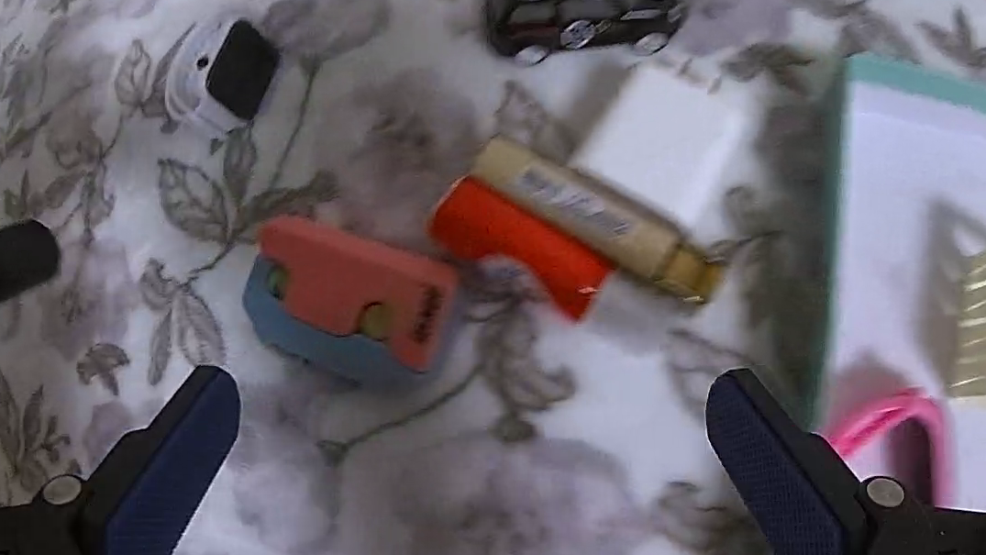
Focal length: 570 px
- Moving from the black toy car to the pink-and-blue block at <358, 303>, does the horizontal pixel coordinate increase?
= no
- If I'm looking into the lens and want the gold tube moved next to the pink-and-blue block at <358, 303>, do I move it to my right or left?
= right
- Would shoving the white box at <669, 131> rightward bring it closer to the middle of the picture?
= no
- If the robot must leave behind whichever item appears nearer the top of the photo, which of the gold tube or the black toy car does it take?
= the gold tube
